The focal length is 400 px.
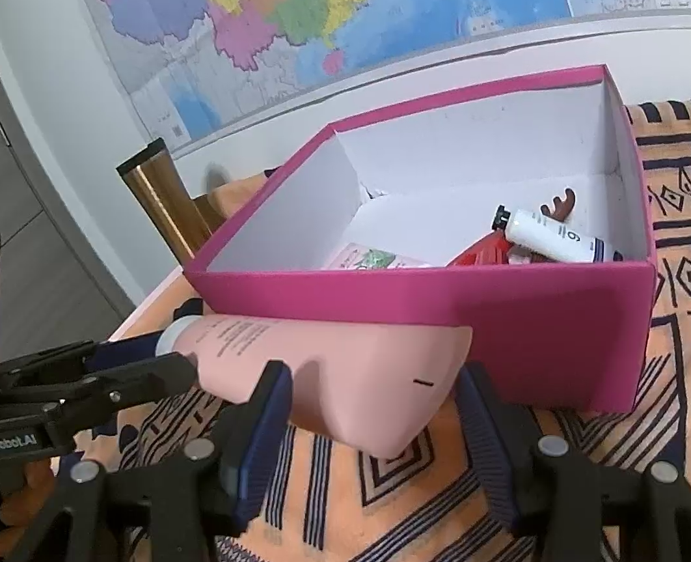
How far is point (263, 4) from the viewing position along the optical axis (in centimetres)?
40.9

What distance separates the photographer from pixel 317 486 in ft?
0.716

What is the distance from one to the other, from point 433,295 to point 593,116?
0.810 feet

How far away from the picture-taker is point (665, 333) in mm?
179

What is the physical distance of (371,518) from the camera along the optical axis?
18.7 centimetres

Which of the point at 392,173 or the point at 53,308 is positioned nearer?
the point at 392,173

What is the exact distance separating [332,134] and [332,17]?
142mm

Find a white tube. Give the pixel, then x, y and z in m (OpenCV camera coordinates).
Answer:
(557, 239), at (0.130, -0.025, 0.222)

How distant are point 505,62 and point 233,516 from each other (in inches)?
16.22

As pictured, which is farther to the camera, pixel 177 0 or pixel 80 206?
pixel 80 206

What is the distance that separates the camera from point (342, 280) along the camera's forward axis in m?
0.188

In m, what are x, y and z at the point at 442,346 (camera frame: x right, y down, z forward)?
(0.031, 0.021, 0.127)

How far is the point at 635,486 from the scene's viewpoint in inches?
2.33

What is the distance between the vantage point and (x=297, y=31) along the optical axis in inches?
16.44

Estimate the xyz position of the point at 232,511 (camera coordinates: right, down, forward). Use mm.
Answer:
(-22, 44, 66)

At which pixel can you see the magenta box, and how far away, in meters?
[516,324], 0.156 meters

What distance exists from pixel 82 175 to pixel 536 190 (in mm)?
1285

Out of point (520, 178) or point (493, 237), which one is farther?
point (520, 178)

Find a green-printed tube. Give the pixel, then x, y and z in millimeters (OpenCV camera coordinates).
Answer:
(380, 257), at (28, -19, 322)

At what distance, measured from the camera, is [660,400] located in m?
0.152
